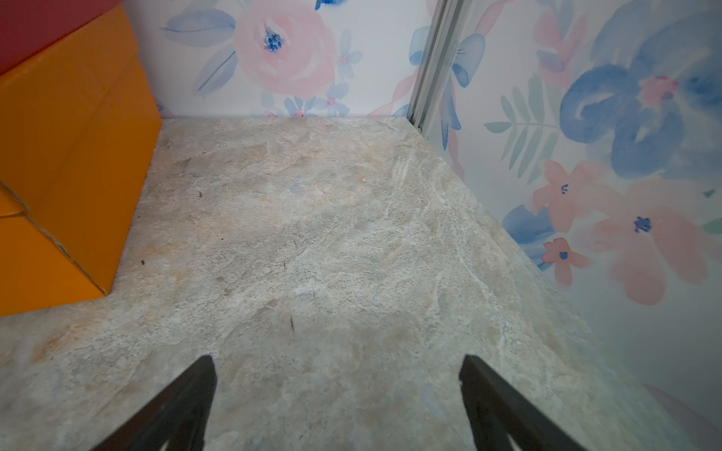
The distance from the camera to point column 192, row 17 is 318 millimetres.
From the viewpoint of this photo, point column 568, row 239 is 266 millimetres away.
The z-distance from the camera to point column 67, row 231 is 152 millimetres.
The distance from the camera to point column 560, row 353 is 188 millimetres.
The z-distance from the camera to point column 624, row 181 is 218 millimetres.
Point column 379, row 315 is at a depth of 193 millimetres.
Point column 611, row 267 lies at roughly 234 millimetres from the camera.
